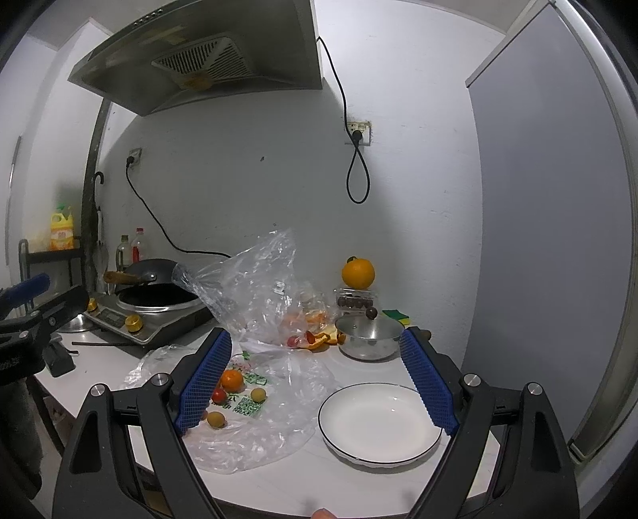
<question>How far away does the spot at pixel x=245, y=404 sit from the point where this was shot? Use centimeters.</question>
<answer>Roughly 33.8 cm</answer>
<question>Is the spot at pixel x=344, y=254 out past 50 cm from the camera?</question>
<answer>Yep</answer>
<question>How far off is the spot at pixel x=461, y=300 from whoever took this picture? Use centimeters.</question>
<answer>Roughly 78.2 cm</answer>
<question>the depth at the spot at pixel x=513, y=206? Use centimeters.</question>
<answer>Roughly 41.9 cm</answer>
